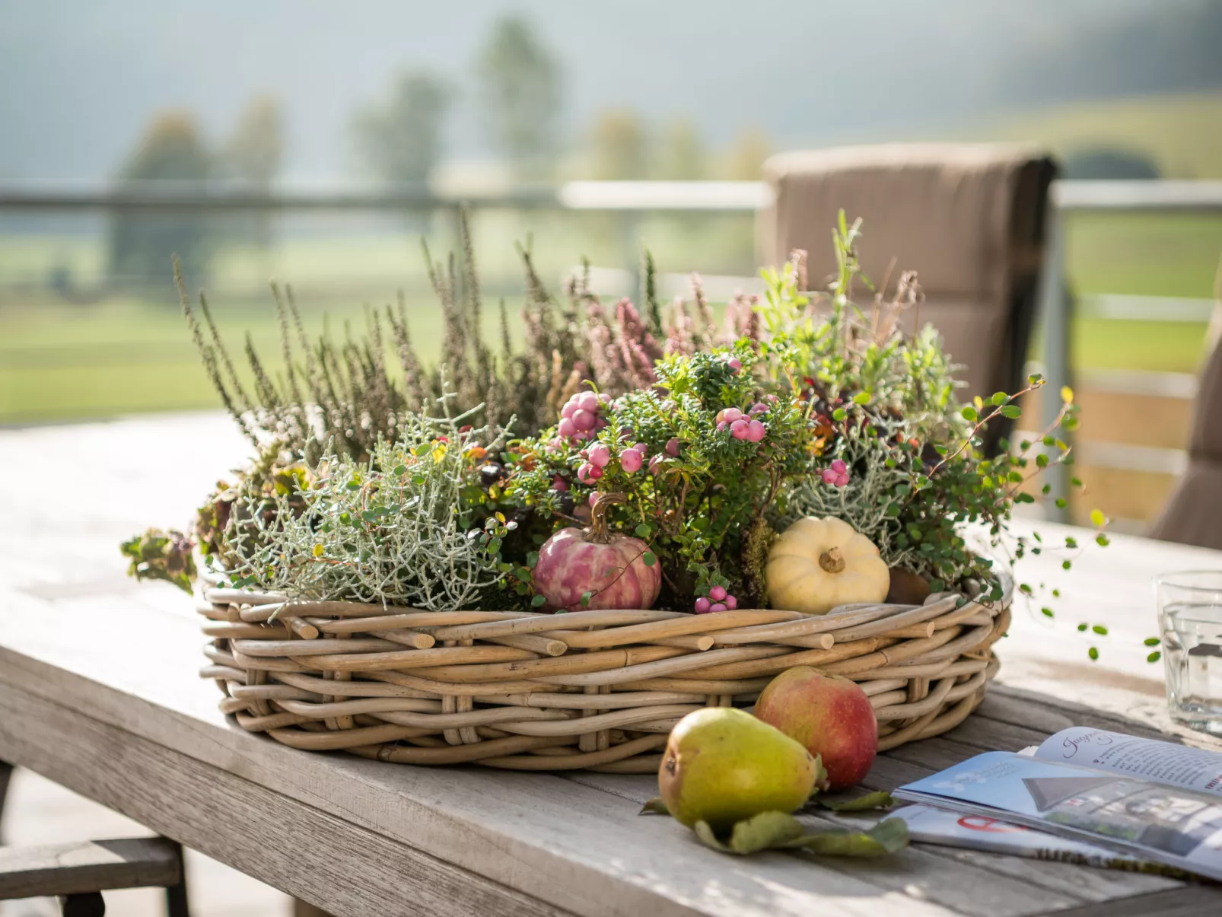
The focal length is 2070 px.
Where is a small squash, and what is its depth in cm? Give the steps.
Position in the image: (824, 568)
Opposite edges: (765, 568), (886, 568)
Apparent size = 886 - 765 = 121 px
Physical size ≈ 7.3 cm
Distance from the camera = focal length * physical size / apparent size = 2070 * 7.3 / 121 = 124.9 cm
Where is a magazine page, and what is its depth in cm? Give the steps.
Position in the image: (1007, 838)
Opposite edges: (892, 814), (1149, 866)
Apparent size = sqrt((1149 - 892)^2 + (866 - 814)^2) = 262 px
Physical size ≈ 13.7 cm
Distance from the camera = focal length * physical size / apparent size = 2070 * 13.7 / 262 = 108.2 cm
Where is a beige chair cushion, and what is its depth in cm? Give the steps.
Position in the image: (927, 235)
Opposite edges: (774, 157), (1032, 288)
Apparent size = sqrt((1032 - 774)^2 + (288 - 157)^2) = 289 px
Physical size ≈ 35.5 cm
Distance from the camera = focal length * physical size / apparent size = 2070 * 35.5 / 289 = 254.3 cm
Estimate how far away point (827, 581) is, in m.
1.249
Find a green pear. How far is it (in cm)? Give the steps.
Position in the image: (732, 769)
Opposite edges: (659, 768), (818, 771)
Apparent size = sqrt((818 - 659)^2 + (771 - 768)^2) = 159 px
Physical size ≈ 8.3 cm
Distance from the camera = focal length * physical size / apparent size = 2070 * 8.3 / 159 = 108.1 cm
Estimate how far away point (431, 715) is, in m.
1.192
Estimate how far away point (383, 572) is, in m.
1.237
